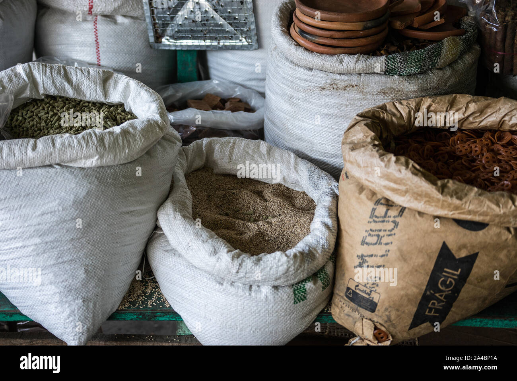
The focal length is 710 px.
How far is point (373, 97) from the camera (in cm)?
174.1
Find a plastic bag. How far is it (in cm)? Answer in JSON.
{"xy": [215, 115], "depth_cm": 204.9}
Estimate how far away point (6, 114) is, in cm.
162.1
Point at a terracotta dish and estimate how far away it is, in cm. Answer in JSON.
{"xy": [341, 24], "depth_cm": 170.1}
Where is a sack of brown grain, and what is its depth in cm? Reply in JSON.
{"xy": [237, 274], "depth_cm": 149.0}
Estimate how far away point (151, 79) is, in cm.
224.5
